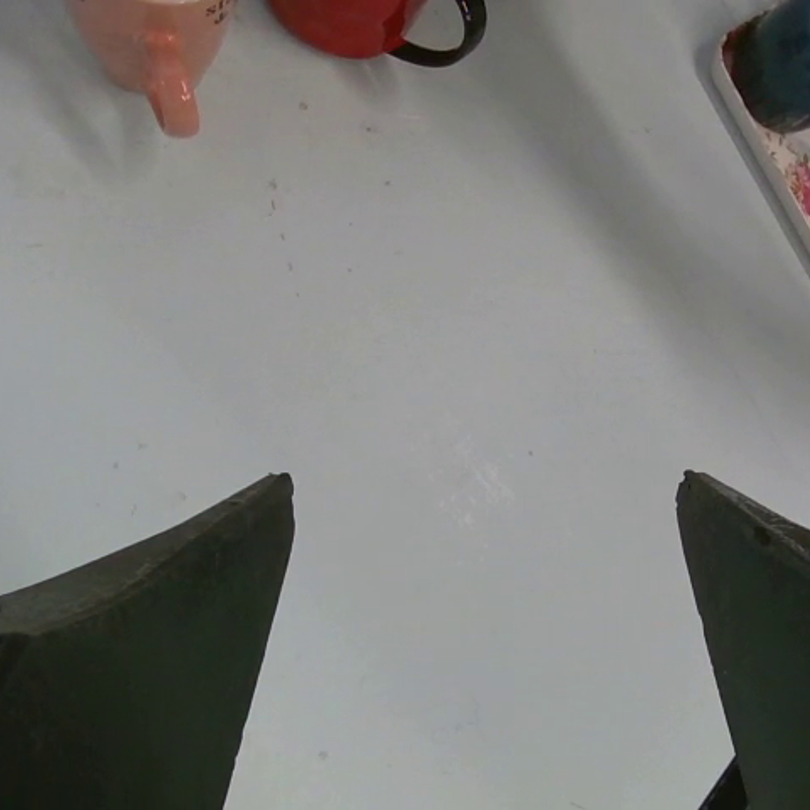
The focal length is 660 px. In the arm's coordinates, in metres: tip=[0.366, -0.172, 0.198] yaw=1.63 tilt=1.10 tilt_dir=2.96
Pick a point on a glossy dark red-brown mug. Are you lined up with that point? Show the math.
Glossy dark red-brown mug: pixel (355, 29)
Going straight down, the gripper lands at: (327, 504)
Offset right in the picture ≈ -0.002 m
Offset up in the picture ≈ 0.231 m
Picture right, in the arm's axes = (cos(yaw), sin(yaw)) = (cos(1.63), sin(1.63)) = (-0.059, 0.998)
Picture up, in the arm's axes = (-sin(yaw), cos(yaw)) = (-0.998, -0.059)
Move = offset right * picture right + offset up * picture up = -0.002 * (-0.059, 0.998) + 0.231 * (-0.998, -0.059) = (-0.230, -0.016) m
Goal = tip + move = (0.366, -0.172) + (-0.230, -0.016) = (0.136, -0.188) m
Length of the move = sqrt((-0.230)^2 + (-0.016)^2) = 0.231 m
Lined up (within 0.02 m)? 0.231 >= 0.02, so no
